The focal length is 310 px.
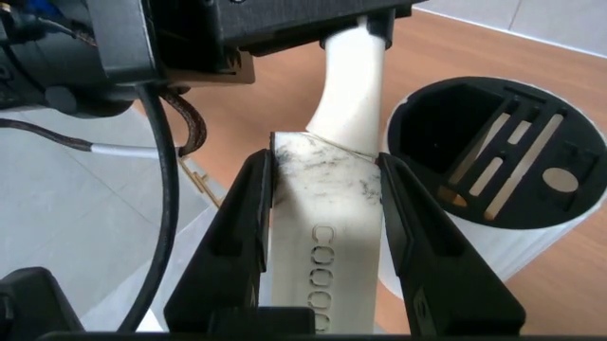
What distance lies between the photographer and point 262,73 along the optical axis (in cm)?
71.0

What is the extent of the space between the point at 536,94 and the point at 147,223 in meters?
1.219

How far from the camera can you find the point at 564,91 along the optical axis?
0.525m

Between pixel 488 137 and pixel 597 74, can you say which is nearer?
pixel 488 137

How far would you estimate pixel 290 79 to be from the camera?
682mm

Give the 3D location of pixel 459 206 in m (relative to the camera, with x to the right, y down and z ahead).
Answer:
(0.105, 0.023, 0.205)

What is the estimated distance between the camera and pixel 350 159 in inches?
4.92

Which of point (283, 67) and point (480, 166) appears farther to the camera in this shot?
point (283, 67)

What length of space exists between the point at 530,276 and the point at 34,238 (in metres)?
1.212

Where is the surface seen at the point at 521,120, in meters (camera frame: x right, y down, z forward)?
(0.173, -0.040, 0.241)

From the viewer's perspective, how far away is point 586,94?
0.508 meters

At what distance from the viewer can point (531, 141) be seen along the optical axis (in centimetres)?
23.1

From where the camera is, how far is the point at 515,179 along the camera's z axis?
0.708 feet

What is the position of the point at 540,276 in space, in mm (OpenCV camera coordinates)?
(275, 120, 354)

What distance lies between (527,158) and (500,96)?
60mm

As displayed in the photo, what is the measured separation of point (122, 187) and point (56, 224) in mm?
207

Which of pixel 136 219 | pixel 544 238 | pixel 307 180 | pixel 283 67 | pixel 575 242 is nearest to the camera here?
pixel 307 180

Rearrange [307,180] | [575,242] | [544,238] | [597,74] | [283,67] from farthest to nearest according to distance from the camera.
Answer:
[283,67], [597,74], [575,242], [544,238], [307,180]

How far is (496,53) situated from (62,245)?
1.309 meters

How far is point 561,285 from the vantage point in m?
0.346

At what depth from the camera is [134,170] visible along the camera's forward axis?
102.5cm

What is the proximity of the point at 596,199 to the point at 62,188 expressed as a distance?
1136 millimetres

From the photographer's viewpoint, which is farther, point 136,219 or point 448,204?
point 136,219
